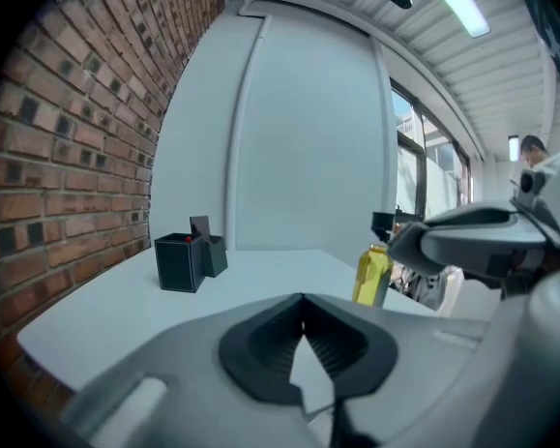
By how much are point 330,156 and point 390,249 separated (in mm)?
680

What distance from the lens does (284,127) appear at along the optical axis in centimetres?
61.8

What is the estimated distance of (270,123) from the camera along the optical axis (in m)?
0.605

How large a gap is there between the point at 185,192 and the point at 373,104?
1.213m

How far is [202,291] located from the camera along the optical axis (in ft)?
0.972

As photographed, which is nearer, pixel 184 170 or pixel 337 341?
pixel 337 341

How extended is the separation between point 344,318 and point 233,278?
1.187ft

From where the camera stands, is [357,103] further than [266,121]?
Yes

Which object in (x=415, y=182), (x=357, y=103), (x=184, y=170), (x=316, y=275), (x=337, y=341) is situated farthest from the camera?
(x=415, y=182)

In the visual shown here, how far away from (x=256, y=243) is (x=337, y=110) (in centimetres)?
82.9

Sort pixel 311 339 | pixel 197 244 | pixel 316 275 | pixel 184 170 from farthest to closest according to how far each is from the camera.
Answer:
pixel 184 170, pixel 316 275, pixel 197 244, pixel 311 339

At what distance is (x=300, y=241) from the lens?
2.275 feet

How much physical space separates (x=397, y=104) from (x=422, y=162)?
74.0 centimetres

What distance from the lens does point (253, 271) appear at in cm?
43.2

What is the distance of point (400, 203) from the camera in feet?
3.811

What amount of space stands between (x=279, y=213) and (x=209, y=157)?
39.8 cm

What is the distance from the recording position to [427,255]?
87 mm

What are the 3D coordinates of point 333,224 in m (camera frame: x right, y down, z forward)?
(0.272, 0.005, 0.714)

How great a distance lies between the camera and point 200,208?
1.949ft

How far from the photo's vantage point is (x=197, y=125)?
1.796 ft

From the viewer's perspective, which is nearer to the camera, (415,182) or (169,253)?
(169,253)

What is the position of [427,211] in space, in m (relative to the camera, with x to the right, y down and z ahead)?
(1.771, -0.153, 1.260)

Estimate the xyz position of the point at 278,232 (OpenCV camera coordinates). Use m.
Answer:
(-0.009, 0.040, 0.669)
